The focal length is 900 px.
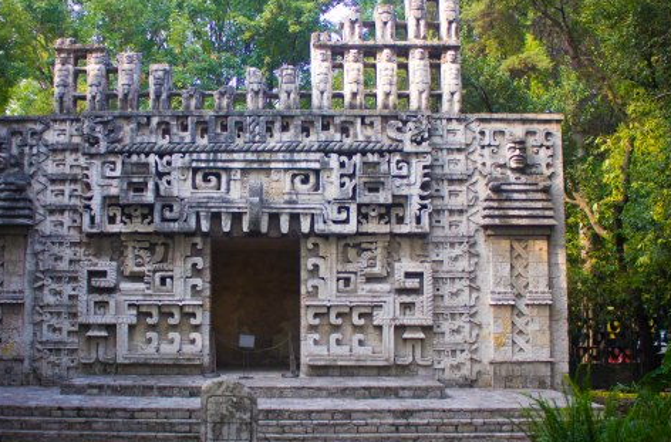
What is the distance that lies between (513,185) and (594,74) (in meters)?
7.12

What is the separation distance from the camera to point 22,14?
876 inches

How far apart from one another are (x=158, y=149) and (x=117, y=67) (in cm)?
161

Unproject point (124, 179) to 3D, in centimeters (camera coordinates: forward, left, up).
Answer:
(1361, 323, 63)

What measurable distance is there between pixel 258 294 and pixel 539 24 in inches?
478

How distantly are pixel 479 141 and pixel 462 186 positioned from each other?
779 millimetres

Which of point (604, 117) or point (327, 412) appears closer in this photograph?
point (327, 412)

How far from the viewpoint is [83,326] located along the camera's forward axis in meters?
13.5

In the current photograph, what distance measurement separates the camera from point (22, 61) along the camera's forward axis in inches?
892

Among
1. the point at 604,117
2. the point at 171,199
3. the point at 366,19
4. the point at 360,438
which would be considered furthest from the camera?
the point at 366,19

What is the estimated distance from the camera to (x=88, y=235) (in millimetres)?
13654

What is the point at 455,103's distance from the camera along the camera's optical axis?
14.4 metres

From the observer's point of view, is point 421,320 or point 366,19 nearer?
point 421,320

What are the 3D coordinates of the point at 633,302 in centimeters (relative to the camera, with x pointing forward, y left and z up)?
(1661, -535, -146)

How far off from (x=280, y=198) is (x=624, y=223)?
621 centimetres

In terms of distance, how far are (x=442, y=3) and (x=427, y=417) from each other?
6889mm

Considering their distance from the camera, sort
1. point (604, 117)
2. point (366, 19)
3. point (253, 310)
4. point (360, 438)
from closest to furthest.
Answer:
point (360, 438) < point (253, 310) < point (604, 117) < point (366, 19)

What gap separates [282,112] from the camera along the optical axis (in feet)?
45.7

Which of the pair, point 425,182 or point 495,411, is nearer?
point 495,411

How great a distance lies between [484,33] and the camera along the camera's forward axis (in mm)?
23919

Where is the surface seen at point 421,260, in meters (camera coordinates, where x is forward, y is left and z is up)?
(13.91, -1.31, -0.61)

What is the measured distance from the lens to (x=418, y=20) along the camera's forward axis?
14578 millimetres

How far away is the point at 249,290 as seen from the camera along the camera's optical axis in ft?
55.2
